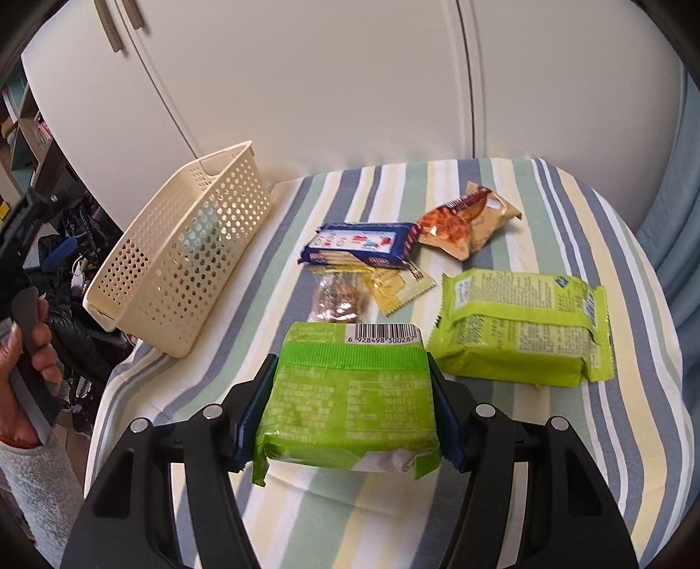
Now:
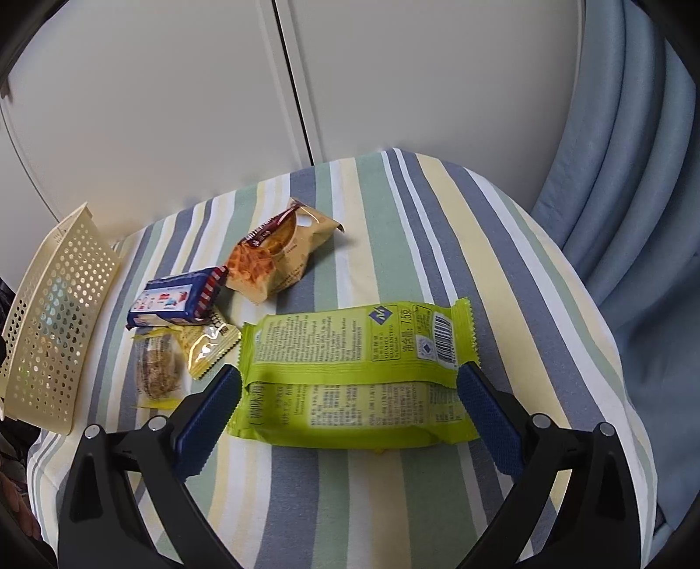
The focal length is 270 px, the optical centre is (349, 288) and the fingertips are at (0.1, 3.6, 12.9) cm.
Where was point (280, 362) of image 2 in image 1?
[495, 302]
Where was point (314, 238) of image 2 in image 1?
[501, 219]
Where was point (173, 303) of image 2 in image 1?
[373, 244]
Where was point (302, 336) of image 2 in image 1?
[510, 286]
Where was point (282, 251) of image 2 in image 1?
[471, 223]
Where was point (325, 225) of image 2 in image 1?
[510, 211]
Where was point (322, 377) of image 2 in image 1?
[527, 316]
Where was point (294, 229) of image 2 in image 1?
[483, 208]
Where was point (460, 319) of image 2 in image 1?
[599, 299]
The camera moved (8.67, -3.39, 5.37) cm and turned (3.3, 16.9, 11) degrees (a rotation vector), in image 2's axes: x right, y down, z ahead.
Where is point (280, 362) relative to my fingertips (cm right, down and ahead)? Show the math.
Same point in image 1: (495, 302)
Lens distortion: too large to triangulate
Depth by eye ≈ 13.6 cm
Right of the camera ≈ -3.6 cm
Down from the camera ≈ 3.9 cm
From the fingertips = (right, down, depth) - fingertips = (-3.6, 3.9, 13.6) - (0.1, 3.6, 12.9) = (-3.7, 0.3, 0.7) cm
Would the fingertips close on that exact spot? maybe
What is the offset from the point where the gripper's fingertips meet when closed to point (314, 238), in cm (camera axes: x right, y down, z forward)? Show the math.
Same point in image 1: (501, 219)
Lens distortion: too large to triangulate
Depth by eye ≈ 20.5 cm
Right of the camera = (x - centre x) * depth / focal length = (314 - 349) * 20.5 / 270 = -2.7 cm
Down from the camera = (y - centre y) * depth / focal length = (238 - 288) * 20.5 / 270 = -3.8 cm
From the fingertips = (right, down, depth) - fingertips = (-2.7, -3.8, 20.5) - (0.1, 3.6, 12.9) = (-2.8, -7.4, 7.6) cm
Would the fingertips close on that exact spot? no
